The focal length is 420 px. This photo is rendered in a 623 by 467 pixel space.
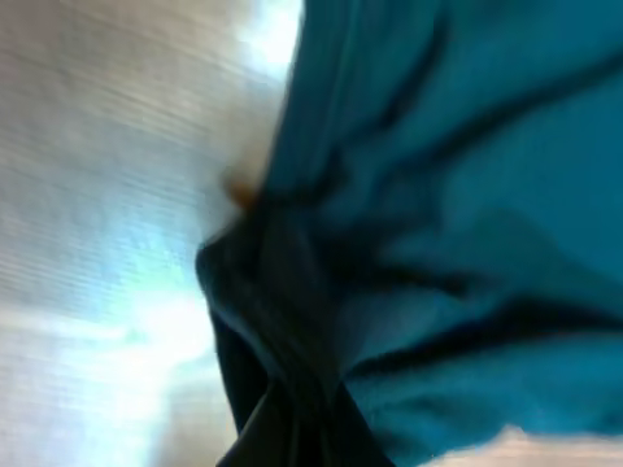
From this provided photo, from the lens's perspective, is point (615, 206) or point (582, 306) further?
point (582, 306)

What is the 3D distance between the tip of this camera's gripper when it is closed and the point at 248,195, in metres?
0.089

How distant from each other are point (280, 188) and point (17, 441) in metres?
0.188

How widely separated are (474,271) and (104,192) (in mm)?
166

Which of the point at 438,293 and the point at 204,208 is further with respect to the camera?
the point at 438,293

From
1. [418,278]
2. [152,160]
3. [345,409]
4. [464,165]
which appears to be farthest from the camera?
[418,278]

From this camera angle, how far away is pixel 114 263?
0.171m

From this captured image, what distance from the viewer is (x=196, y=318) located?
0.190 meters

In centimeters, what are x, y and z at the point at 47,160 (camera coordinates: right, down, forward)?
(-9.3, -2.6, 14.8)

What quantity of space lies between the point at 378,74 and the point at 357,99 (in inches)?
0.44

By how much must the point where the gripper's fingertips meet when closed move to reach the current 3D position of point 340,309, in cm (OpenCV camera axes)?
(1.5, 0.1, 10.0)

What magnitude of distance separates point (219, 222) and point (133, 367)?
0.288 feet

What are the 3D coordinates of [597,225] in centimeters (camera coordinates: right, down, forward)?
(14.0, -0.4, 20.5)

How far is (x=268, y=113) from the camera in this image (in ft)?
0.497

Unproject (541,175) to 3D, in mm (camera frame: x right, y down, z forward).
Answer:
(102, -26, 186)

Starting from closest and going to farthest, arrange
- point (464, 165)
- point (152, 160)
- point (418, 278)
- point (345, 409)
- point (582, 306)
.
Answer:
1. point (345, 409)
2. point (152, 160)
3. point (464, 165)
4. point (418, 278)
5. point (582, 306)

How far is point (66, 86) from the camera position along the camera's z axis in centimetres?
13.7

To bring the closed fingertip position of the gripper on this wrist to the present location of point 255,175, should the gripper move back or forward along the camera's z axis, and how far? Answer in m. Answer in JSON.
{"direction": "forward", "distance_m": 0.067}

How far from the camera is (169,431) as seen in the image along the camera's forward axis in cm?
22.1

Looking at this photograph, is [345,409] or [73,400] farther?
[73,400]

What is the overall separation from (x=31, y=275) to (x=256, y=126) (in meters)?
0.109

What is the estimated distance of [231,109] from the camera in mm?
149

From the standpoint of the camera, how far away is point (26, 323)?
0.178 meters

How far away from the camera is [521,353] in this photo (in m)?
0.229

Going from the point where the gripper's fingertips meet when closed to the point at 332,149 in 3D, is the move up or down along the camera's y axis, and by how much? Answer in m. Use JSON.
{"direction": "up", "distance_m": 0.066}

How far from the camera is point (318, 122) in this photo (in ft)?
0.516

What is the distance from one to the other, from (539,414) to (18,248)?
0.974 feet
